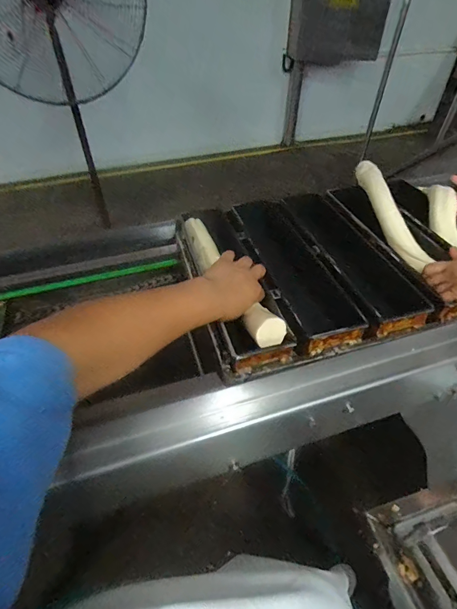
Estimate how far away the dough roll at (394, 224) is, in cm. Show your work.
Endpoints: (358, 164), (422, 271)
Actual span: about 25.6 cm
Span in the image = sqrt((422 - 358)^2 + (271 - 164)^2) = 125 px
Focal length: about 350 px
Distance from the camera = focal length * actual span / span in the image = 350 * 25.6 / 125 = 71.7 cm
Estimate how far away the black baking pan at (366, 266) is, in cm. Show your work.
Endpoints: (288, 198), (413, 329)
Actual span: about 34.2 cm
Span in the image = sqrt((413 - 288)^2 + (329 - 198)^2) = 181 px
Distance from the camera = focal length * actual span / span in the image = 350 * 34.2 / 181 = 66.1 cm
